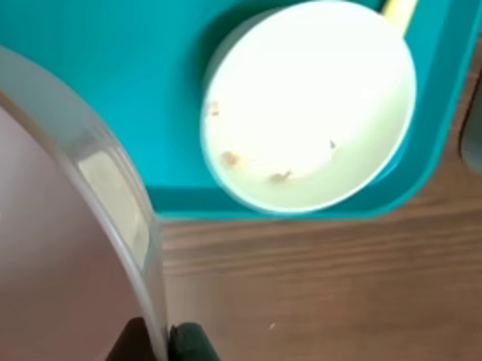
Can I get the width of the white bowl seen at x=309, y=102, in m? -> Around 0.116 meters across.
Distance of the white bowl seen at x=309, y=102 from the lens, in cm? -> Somewhere near 33.5 centimeters.
